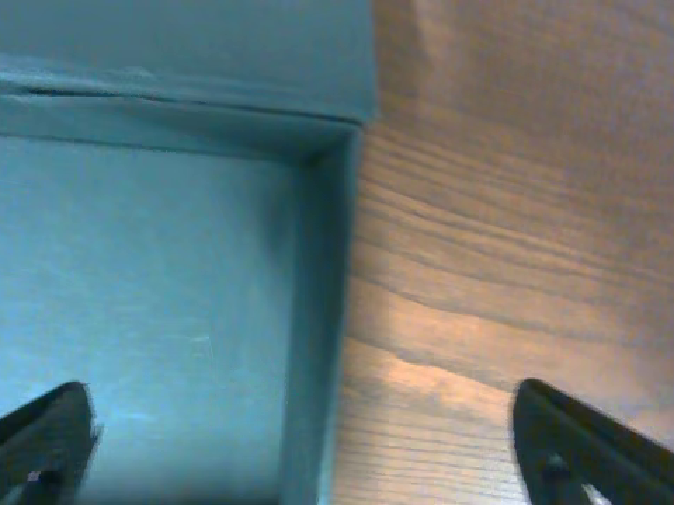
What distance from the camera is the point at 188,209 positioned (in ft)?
0.58

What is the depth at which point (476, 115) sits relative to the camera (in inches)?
7.93

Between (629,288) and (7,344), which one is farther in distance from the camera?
(629,288)

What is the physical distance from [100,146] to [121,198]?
21 millimetres

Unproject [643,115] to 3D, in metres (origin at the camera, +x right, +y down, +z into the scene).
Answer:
(0.140, -0.063, 0.220)

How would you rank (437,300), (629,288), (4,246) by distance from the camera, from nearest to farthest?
(4,246)
(437,300)
(629,288)

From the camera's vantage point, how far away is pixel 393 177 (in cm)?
19.5

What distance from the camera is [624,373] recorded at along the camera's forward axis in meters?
0.23

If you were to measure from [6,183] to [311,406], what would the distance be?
5.93 inches

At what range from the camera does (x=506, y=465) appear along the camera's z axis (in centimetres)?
22.3

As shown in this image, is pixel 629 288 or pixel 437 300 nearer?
pixel 437 300

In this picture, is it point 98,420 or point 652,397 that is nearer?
point 98,420

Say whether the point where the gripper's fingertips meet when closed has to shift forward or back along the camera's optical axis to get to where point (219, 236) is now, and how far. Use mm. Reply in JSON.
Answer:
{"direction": "forward", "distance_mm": 86}

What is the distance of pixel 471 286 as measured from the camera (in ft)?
0.69

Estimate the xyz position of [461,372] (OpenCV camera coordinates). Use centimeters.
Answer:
(5.6, 5.4, 21.2)

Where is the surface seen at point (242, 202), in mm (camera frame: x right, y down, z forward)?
(-39, -20, 181)

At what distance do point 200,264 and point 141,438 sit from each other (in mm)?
77

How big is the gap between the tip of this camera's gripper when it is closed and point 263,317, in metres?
0.10

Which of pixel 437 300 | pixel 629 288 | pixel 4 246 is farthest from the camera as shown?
pixel 629 288

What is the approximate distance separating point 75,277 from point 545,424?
0.540 feet

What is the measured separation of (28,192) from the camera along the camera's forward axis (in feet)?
0.53

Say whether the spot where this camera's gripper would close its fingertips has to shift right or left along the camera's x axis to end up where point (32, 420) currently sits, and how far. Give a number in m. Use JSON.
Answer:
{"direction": "left", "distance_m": 0.044}

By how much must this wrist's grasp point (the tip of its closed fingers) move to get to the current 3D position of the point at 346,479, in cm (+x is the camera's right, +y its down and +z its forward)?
(1.3, 6.7, 11.0)

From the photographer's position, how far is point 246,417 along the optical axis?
0.19m

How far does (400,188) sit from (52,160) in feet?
0.46

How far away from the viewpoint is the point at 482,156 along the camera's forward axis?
0.20 meters

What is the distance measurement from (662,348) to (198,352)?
221 millimetres
